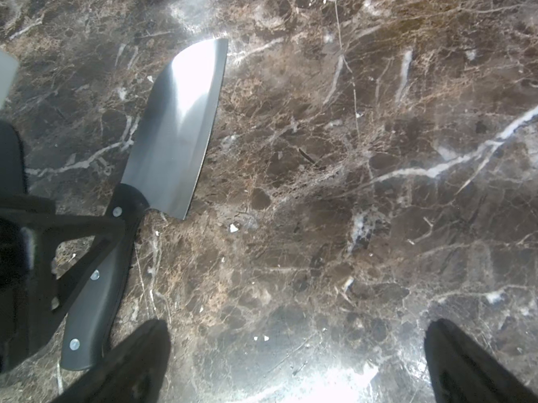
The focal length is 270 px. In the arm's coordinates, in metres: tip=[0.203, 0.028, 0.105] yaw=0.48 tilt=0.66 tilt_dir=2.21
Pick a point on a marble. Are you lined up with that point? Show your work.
Marble: pixel (446, 157)
Where the gripper would land if lowered straight down: (312, 277)
Gap right in the picture ~ 0.098 m
Gap up in the picture ~ 0.081 m
Picture right, in the arm's axes = (cos(yaw), sin(yaw)) = (cos(0.48), sin(0.48)) = (0.887, 0.462)
Picture up, in the arm's axes = (-sin(yaw), cos(yaw)) = (-0.462, 0.887)
Move = gap right * picture right + gap up * picture up = 0.098 * (0.887, 0.462) + 0.081 * (-0.462, 0.887) = (0.050, 0.117) m
Goal = tip + move = (0.203, 0.028) + (0.050, 0.117) = (0.253, 0.145) m
Distance to move = sqrt(0.050**2 + 0.117**2) = 0.127 m
Lined up (within 0.02 m)? 0.127 >= 0.02, so no
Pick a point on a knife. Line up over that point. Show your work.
Knife: pixel (166, 157)
Where the gripper would land if lowered straight down: (312, 277)
Gap right in the picture ~ -0.126 m
Gap up in the picture ~ 0.088 m
Picture right, in the arm's axes = (cos(yaw), sin(yaw)) = (cos(0.48), sin(0.48)) = (0.887, 0.462)
Picture up, in the arm's axes = (-sin(yaw), cos(yaw)) = (-0.462, 0.887)
Move = gap right * picture right + gap up * picture up = -0.126 * (0.887, 0.462) + 0.088 * (-0.462, 0.887) = (-0.152, 0.020) m
Goal = tip + move = (0.203, 0.028) + (-0.152, 0.020) = (0.051, 0.048) m
Distance to move = sqrt((-0.152)**2 + 0.020**2) = 0.153 m
Lined up already (within 0.02 m)? 0.153 >= 0.02, so no
